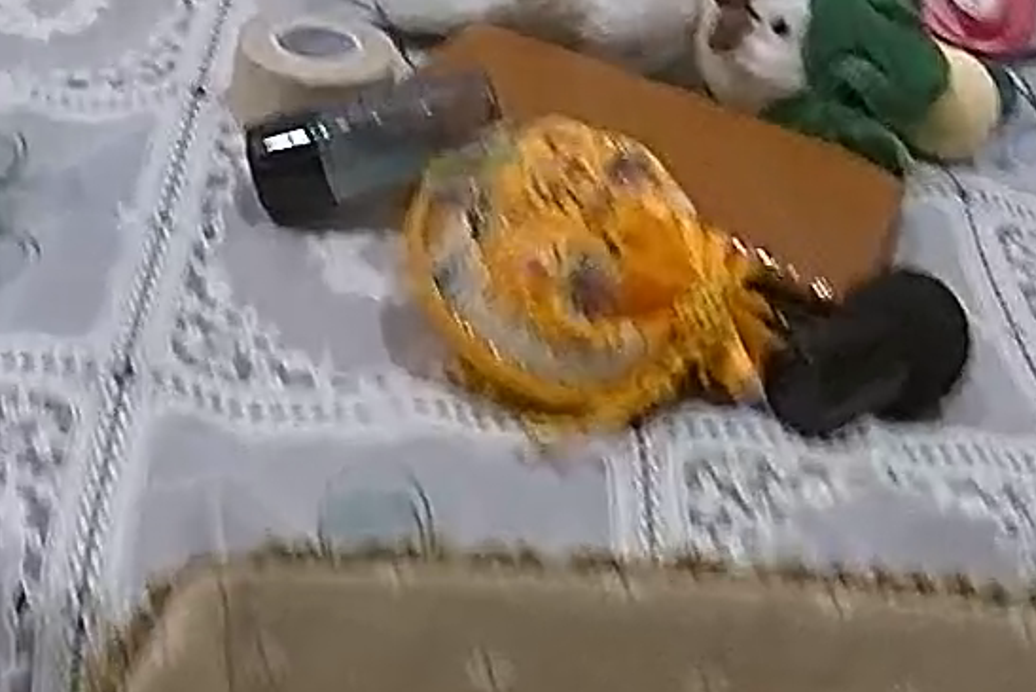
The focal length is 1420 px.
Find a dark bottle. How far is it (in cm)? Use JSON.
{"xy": [330, 165], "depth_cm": 36.1}
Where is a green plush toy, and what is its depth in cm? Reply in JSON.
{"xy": [887, 90], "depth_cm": 39.1}
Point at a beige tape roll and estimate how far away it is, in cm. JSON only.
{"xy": [286, 63], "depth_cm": 39.3}
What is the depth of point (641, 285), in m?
0.317
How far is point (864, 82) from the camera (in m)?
0.391
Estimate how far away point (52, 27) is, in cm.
44.1
